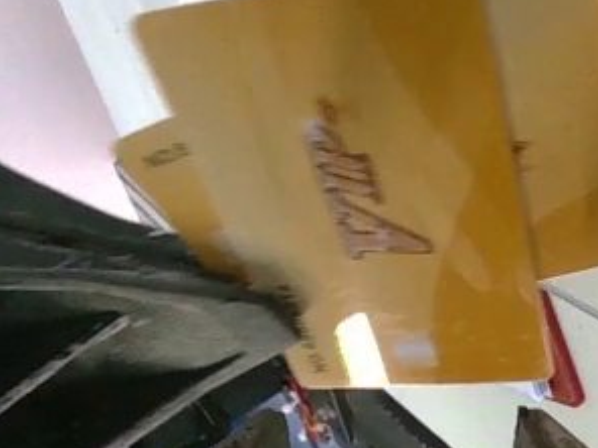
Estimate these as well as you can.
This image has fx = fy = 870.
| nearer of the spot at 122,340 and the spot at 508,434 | spot at 122,340 |
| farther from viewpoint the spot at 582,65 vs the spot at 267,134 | spot at 267,134 |
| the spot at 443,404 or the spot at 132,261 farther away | spot at 443,404 |
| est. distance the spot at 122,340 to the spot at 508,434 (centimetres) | 26.5 |
